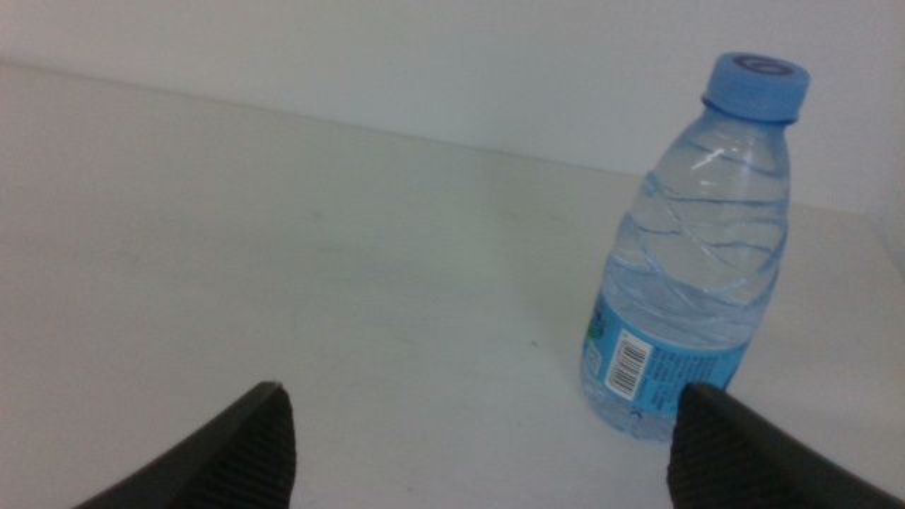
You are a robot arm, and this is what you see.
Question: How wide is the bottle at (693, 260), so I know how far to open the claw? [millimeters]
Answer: approx. 57 millimeters

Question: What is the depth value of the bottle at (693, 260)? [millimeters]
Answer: approx. 219 millimeters

